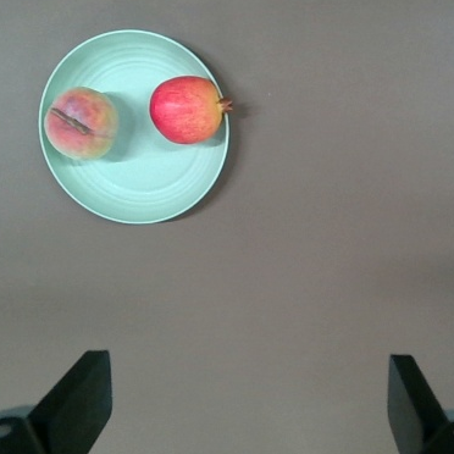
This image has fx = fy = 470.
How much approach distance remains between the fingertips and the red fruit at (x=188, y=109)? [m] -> approx. 0.35 metres
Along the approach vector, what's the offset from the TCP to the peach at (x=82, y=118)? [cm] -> approx. 37 centimetres
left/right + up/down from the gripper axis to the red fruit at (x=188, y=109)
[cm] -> left: 9 centimetres, then up: 11 centimetres
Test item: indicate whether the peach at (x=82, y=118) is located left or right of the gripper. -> left
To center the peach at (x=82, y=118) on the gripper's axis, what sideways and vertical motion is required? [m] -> left: 0.21 metres, then up: 0.10 metres
